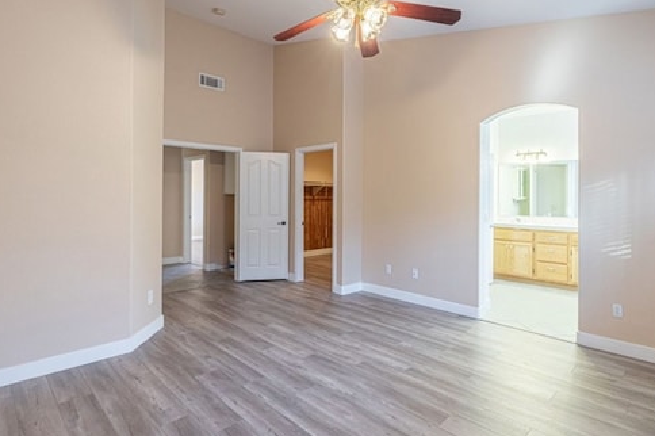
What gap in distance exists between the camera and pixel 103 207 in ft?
10.4

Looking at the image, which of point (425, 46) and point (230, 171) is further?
point (230, 171)

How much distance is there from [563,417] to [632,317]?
1551 mm

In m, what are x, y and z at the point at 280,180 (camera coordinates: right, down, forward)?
(-0.76, -0.61, 5.91)

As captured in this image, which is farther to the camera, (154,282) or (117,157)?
(154,282)

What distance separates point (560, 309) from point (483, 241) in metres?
1.40

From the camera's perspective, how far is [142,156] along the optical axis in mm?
3445

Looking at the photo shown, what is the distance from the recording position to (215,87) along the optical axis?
5.35 metres

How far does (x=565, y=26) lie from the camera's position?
3.51 meters

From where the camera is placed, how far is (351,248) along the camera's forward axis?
5315 millimetres

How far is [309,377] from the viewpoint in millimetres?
2950

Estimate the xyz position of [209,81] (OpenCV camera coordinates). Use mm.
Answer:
(-1733, -1999, 5270)

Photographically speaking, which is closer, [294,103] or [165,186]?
[294,103]

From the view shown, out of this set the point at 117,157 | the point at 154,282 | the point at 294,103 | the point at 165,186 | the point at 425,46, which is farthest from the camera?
the point at 165,186

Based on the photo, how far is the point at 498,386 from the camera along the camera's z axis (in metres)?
2.83

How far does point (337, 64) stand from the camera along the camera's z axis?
5.14 meters

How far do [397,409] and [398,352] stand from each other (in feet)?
2.96

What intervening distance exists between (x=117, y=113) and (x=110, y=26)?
2.43 ft

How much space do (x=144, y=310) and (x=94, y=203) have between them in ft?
3.78

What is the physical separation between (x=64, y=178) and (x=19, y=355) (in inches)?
54.4

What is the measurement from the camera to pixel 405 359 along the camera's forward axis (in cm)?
327

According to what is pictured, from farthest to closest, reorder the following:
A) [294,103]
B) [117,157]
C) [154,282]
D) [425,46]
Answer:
[294,103] → [425,46] → [154,282] → [117,157]

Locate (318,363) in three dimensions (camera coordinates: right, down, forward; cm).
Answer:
(-7, 122, 318)
